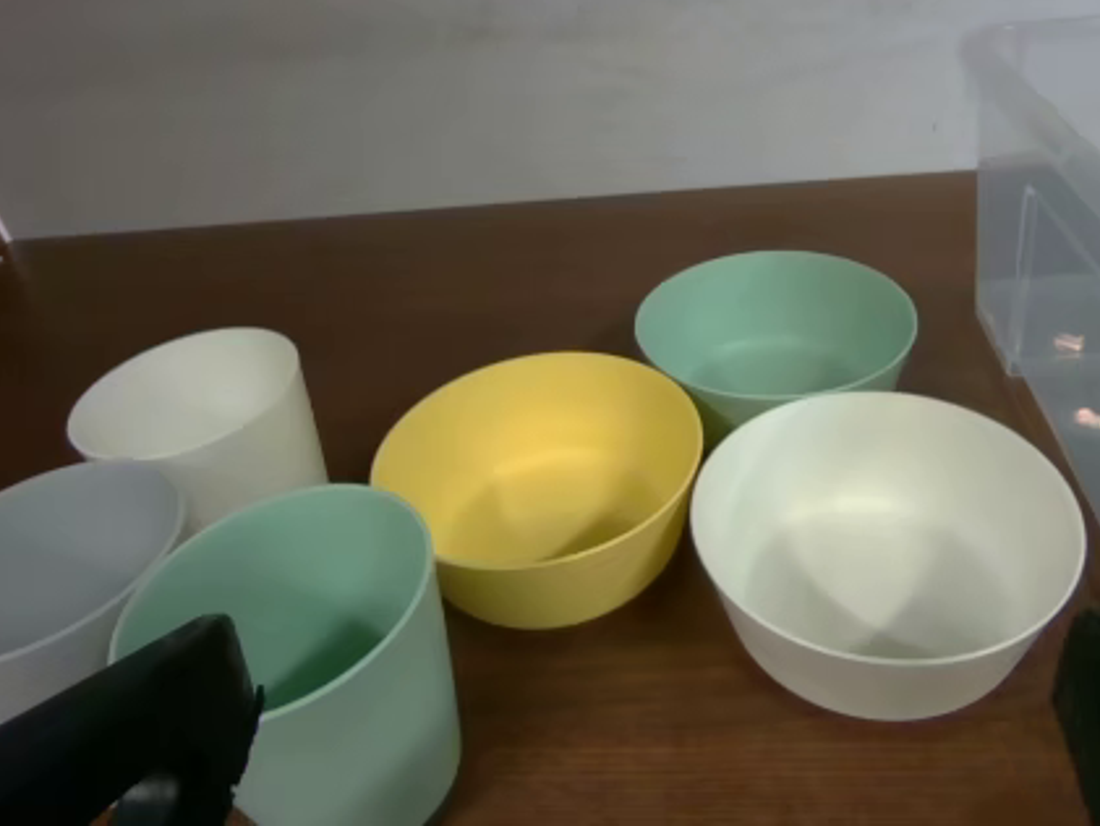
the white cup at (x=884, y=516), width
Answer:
Approximately 11.7 centimeters.
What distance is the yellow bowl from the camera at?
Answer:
Approximately 36.3 centimeters.
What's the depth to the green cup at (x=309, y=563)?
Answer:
Approximately 25.0 centimeters.
